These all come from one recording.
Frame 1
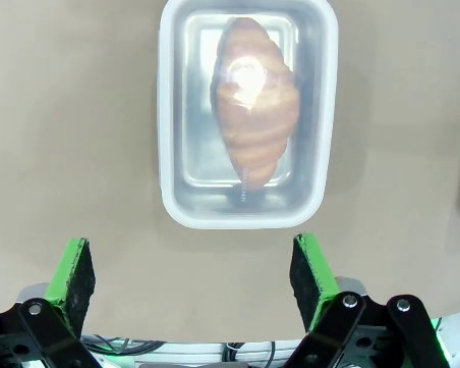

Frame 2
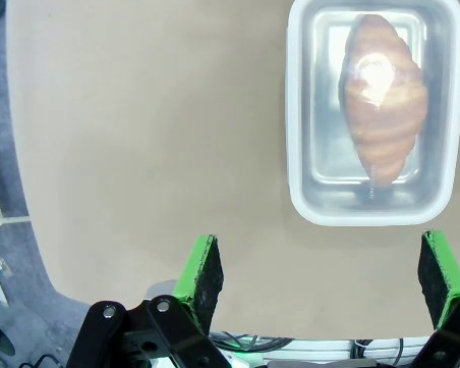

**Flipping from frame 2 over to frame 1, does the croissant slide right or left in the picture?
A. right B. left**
B. left

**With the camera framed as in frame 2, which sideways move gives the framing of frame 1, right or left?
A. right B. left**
A. right

